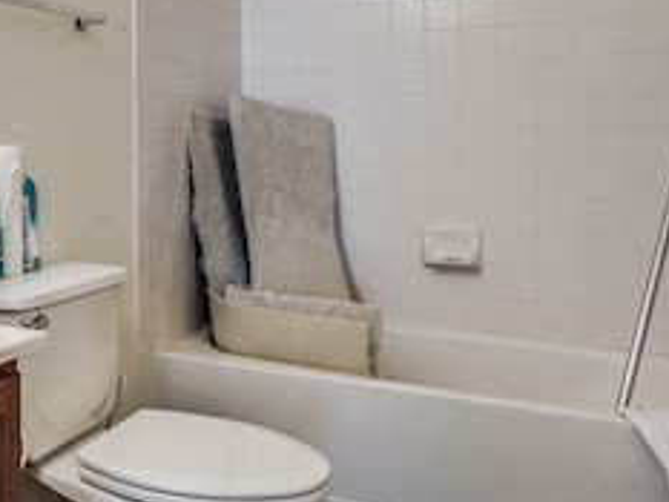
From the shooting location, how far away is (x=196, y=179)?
93.9 inches

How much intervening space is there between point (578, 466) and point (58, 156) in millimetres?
1327

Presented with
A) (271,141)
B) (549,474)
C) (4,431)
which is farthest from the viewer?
(271,141)

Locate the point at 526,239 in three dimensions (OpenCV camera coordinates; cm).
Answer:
(53, -5, 265)

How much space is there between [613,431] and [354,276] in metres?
0.94

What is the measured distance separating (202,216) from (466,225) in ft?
2.65

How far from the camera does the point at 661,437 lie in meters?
2.00

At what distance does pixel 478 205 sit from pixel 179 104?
0.95 metres

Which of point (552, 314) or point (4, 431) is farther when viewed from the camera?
point (552, 314)

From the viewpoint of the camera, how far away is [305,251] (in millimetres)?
2508

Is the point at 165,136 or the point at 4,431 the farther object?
the point at 165,136

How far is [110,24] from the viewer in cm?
195

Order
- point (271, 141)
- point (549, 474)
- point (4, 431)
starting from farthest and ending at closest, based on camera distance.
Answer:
point (271, 141)
point (549, 474)
point (4, 431)

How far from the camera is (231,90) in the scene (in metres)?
2.68

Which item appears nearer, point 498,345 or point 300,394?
point 300,394

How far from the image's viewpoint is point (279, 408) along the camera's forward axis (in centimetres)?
222

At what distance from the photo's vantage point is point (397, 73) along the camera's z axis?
265 centimetres

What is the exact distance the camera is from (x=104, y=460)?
57.6 inches

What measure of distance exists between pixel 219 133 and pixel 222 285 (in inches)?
18.6

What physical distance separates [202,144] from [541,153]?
0.98m

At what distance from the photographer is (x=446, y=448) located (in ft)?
7.06

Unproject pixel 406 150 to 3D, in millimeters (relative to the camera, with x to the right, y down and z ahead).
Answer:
(204, -324, 2686)

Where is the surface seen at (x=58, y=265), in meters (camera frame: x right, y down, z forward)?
(-0.60, 0.04, 1.74)
